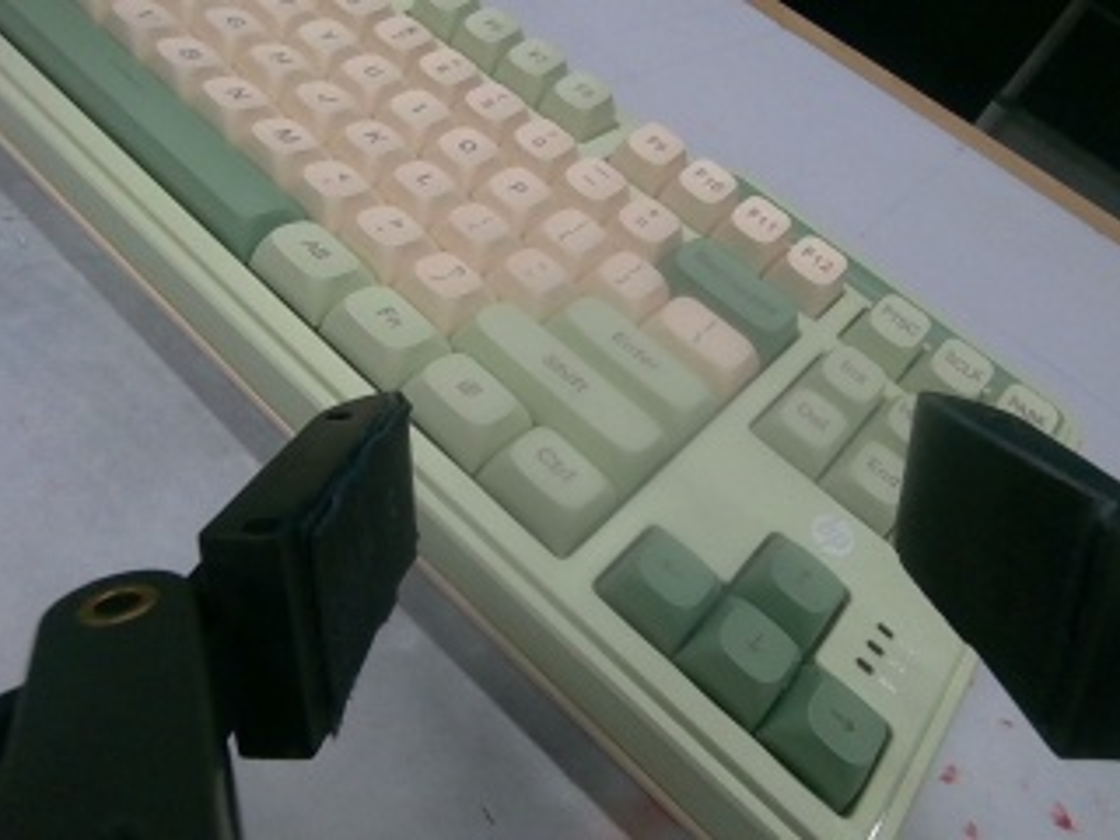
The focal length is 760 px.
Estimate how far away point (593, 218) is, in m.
0.199
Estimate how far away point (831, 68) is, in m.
0.407
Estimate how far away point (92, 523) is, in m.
0.140
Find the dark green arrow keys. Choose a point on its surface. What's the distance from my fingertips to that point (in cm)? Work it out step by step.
Where the fingertips would meet: pixel (656, 464), depth: about 11.2 cm
Dark green arrow keys: pixel (750, 631), depth: about 13.5 cm
Ahead = object depth - fingertip depth = 13.5 - 11.2 = 2.3 cm
Right of the fingertips: about 1.8 cm
Down from the fingertips: about 3.1 cm
Total distance = sqrt(ahead^2 + right^2 + down^2) = sqrt(2.3^2 + 1.8^2 + 3.1^2) = 4.3 cm
